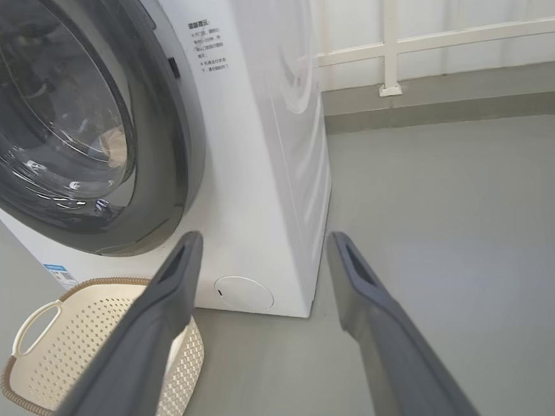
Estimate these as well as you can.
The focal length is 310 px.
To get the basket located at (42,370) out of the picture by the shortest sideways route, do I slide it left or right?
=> Left.
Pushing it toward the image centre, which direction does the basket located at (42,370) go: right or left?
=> Right.
